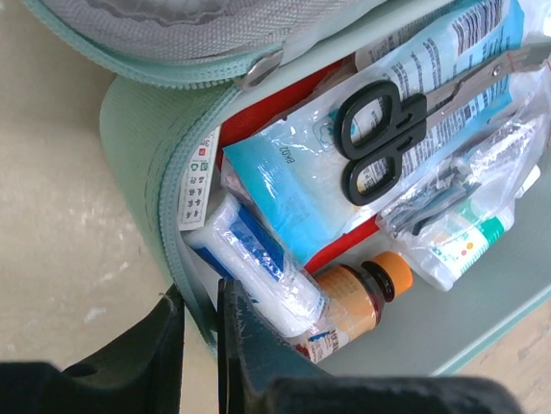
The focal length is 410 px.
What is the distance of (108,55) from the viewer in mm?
97

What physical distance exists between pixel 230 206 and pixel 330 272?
0.097m

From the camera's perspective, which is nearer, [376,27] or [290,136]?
[376,27]

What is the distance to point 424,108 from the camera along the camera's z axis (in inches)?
8.05

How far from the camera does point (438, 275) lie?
269 millimetres

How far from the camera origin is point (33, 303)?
20.1 centimetres

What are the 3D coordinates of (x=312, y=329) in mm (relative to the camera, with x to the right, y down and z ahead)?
(19, 65, 220)

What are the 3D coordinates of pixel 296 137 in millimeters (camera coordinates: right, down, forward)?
(9, -30, 182)

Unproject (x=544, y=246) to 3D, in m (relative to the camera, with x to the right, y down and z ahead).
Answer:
(0.180, 0.027, 0.296)

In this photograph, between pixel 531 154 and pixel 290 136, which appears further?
pixel 531 154

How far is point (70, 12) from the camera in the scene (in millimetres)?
92

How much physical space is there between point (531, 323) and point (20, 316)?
1.755 ft

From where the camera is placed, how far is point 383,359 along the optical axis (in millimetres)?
263

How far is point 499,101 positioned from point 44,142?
231 mm

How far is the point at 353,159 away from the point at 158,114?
99 millimetres

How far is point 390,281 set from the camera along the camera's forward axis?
0.852ft

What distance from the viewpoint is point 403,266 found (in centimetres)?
26.7

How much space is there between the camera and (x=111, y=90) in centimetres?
16.1

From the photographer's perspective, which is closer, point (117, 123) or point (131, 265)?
point (117, 123)

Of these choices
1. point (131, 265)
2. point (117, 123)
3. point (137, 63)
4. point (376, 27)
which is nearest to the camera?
point (137, 63)

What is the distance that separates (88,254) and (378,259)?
17.0cm

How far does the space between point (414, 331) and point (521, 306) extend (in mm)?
70

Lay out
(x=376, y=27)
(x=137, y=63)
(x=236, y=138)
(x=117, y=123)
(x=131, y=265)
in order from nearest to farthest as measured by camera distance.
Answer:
(x=137, y=63), (x=376, y=27), (x=117, y=123), (x=236, y=138), (x=131, y=265)
